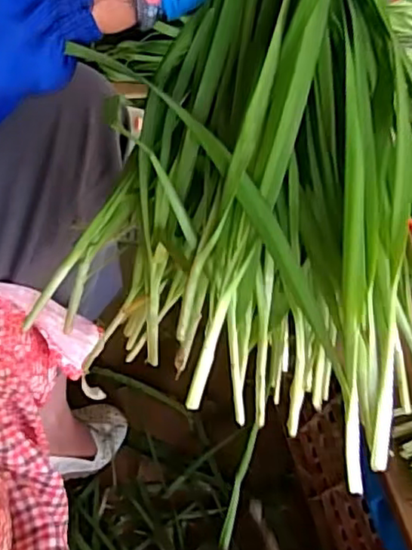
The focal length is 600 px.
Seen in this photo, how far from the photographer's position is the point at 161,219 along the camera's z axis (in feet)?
1.09

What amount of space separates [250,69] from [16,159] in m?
0.27

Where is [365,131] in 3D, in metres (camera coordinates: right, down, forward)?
(0.074, -0.068, 0.289)

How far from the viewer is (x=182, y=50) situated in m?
0.30

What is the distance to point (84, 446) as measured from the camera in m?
0.69

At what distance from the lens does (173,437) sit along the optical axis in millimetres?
792

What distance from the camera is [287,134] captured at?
0.28 m

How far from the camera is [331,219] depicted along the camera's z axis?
299mm

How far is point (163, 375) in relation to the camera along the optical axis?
82.6 centimetres

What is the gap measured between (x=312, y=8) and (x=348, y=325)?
144mm

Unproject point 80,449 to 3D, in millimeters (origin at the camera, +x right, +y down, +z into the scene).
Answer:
(-145, 196, 677)

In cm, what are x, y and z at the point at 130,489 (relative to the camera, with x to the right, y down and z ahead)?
(-9.7, 26.2, 75.0)

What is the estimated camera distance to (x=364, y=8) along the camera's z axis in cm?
28.6

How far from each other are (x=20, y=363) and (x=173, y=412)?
369mm

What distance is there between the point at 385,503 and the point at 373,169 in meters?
0.34

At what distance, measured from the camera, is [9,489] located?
461 mm

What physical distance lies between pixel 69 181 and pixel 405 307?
0.924 feet
